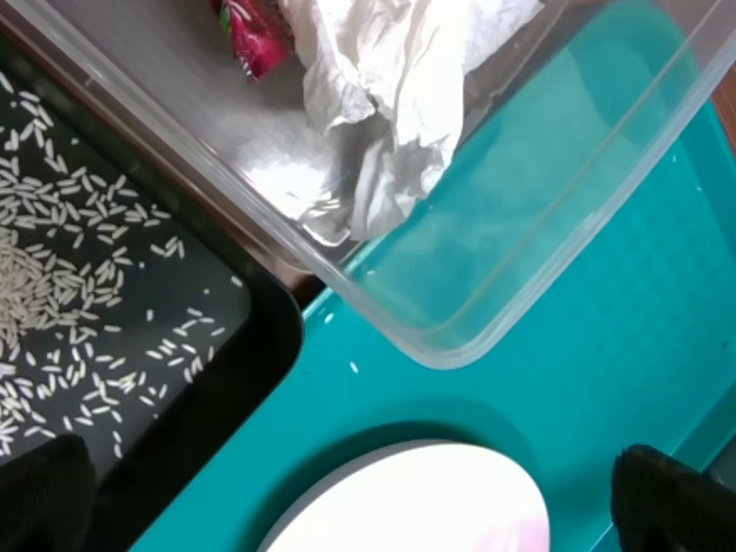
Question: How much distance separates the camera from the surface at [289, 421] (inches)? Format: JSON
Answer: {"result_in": 10.1}

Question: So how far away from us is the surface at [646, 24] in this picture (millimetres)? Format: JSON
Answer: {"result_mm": 276}

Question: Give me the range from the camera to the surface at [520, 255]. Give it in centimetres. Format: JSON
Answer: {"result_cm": 16.6}

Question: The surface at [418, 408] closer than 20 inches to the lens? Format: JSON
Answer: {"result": true}

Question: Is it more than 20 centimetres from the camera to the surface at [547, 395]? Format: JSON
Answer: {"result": true}

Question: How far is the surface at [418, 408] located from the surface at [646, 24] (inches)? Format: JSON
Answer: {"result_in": 8.9}

